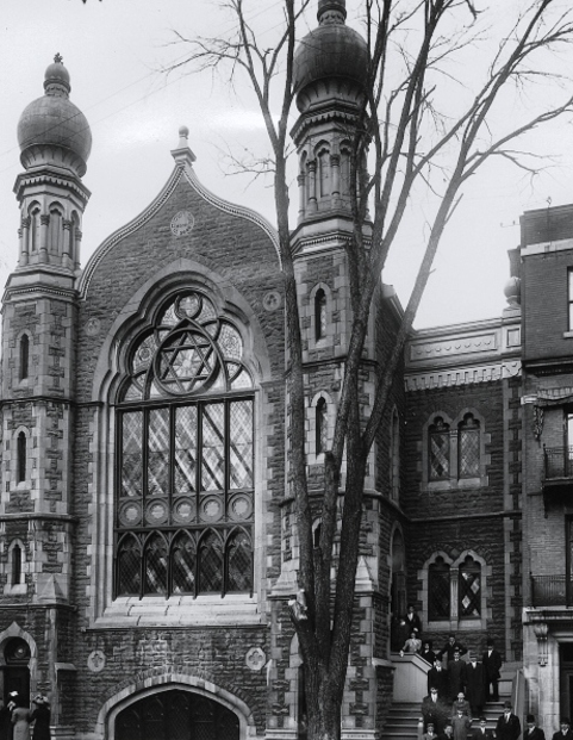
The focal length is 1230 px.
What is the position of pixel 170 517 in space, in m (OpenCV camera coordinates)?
(-2.65, 3.39, 28.02)

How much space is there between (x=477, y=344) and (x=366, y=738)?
9.76 m

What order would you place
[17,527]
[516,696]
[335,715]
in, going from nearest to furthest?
[335,715], [516,696], [17,527]

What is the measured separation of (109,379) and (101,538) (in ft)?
12.2

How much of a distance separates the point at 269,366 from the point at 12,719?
9.27 metres

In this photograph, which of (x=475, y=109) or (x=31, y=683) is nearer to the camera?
(x=475, y=109)

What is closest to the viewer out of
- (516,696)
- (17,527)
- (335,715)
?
(335,715)

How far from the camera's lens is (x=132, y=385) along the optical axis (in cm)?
2906

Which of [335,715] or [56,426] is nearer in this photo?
[335,715]

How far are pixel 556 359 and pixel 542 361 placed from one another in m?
0.29

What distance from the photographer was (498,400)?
28.2 meters

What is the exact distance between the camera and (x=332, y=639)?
57.4 feet

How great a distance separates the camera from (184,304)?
1140 inches

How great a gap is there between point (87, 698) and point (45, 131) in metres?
13.5

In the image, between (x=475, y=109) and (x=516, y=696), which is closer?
(x=475, y=109)

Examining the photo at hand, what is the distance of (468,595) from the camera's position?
27.6 meters

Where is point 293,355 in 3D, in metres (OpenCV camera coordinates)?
(0.11, -0.22, 18.62)

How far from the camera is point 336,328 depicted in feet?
84.0

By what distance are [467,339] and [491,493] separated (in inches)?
145

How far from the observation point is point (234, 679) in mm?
26109

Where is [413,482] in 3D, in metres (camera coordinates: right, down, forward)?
(2.97, 2.61, 28.54)

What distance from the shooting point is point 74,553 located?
92.8 feet

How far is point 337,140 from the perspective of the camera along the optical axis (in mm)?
26697
